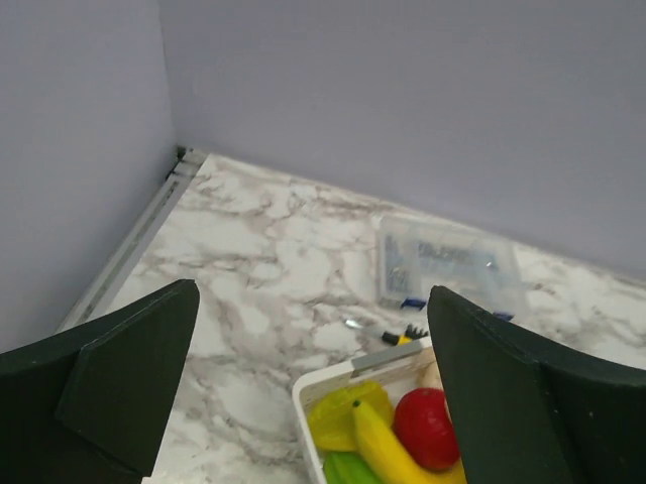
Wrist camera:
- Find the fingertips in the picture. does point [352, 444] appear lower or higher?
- Lower.
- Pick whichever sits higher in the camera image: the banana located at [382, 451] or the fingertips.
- The fingertips.
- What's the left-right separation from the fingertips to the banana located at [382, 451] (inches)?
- Right: 2.2 inches.
